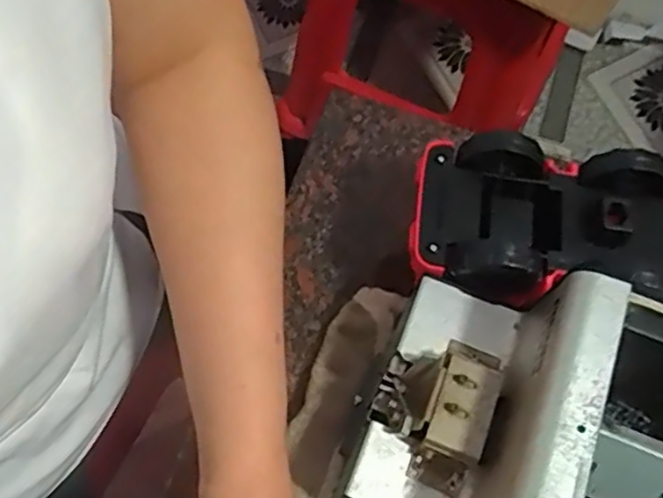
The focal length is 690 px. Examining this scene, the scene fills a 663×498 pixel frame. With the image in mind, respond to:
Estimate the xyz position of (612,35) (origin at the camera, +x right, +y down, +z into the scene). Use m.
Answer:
(0.543, -0.416, 1.409)

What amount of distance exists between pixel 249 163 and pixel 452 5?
1.904 ft

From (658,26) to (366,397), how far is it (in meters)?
1.22

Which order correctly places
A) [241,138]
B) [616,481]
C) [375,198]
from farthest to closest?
[375,198], [241,138], [616,481]

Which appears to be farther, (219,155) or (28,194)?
(219,155)

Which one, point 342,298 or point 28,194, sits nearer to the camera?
point 28,194

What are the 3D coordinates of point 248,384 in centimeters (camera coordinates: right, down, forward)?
(-3.9, 6.3, 31.9)

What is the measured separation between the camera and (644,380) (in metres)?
0.35

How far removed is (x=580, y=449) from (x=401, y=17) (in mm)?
1240

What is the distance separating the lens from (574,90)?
4.649 ft

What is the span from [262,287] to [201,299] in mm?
30

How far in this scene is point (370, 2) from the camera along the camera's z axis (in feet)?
4.62

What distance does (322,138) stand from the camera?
0.50 m

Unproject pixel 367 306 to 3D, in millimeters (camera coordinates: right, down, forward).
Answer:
(21, 35, 427)

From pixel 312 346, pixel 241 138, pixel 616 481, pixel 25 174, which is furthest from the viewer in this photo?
pixel 312 346

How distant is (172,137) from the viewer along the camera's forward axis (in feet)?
1.06

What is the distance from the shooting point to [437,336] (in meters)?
0.35

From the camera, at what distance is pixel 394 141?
1.663 feet

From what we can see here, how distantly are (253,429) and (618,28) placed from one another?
1324 millimetres

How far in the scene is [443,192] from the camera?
0.39m

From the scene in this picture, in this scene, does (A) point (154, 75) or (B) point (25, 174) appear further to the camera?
(A) point (154, 75)

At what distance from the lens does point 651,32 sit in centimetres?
138.1

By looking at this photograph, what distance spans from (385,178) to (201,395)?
0.741 ft
